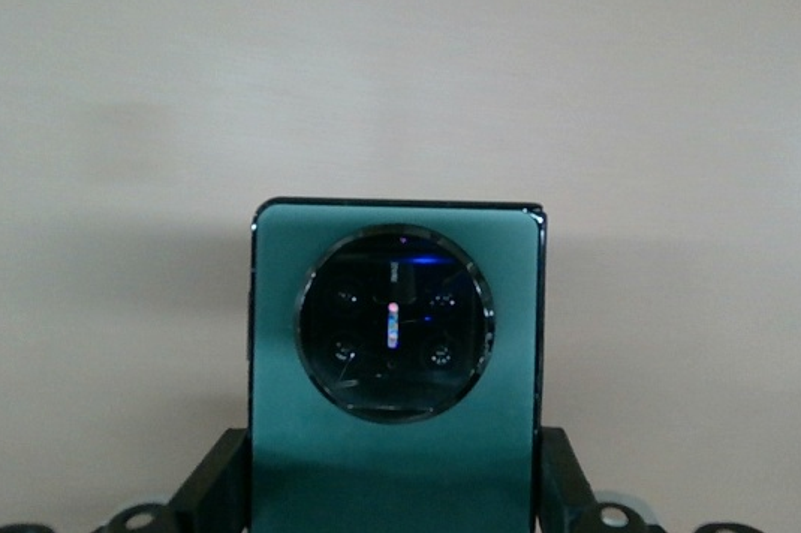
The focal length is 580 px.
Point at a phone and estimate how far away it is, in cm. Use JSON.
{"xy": [397, 310], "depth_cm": 12.9}
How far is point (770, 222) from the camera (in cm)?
24.6
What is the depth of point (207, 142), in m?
0.21
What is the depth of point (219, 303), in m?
0.22
